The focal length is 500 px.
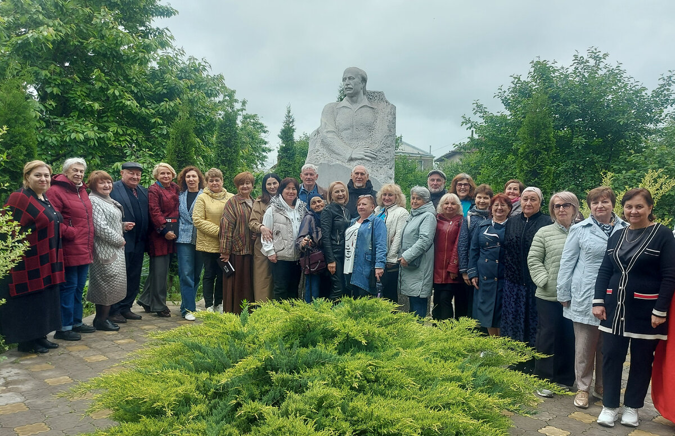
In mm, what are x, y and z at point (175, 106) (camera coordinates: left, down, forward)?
(4383, -3034, 13484)

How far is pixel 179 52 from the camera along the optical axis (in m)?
14.9

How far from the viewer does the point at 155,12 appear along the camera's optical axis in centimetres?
1443

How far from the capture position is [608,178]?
30.1 ft

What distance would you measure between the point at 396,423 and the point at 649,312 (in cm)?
264

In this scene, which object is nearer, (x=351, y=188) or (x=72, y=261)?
(x=72, y=261)

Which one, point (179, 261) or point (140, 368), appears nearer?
point (140, 368)

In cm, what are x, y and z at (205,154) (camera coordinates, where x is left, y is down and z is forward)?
(381, -181, 1433)

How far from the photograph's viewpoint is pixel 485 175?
1644cm

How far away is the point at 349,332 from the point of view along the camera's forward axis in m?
2.76

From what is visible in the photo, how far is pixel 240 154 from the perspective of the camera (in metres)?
15.3

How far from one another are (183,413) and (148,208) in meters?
4.85

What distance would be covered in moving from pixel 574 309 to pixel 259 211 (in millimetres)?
3651

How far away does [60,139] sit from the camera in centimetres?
1187

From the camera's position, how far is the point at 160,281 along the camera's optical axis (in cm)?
684

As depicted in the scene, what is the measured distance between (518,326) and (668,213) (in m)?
7.10

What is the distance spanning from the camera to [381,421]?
214 centimetres

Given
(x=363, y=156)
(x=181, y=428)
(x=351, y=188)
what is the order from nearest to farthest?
(x=181, y=428) → (x=351, y=188) → (x=363, y=156)

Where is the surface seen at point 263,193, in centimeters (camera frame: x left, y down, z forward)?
(93, -30, 625)

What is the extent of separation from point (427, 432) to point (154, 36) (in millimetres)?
15057

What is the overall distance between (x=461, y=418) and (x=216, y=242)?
4748 mm

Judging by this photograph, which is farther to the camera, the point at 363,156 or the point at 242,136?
the point at 242,136

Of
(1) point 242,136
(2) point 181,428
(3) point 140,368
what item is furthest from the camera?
(1) point 242,136
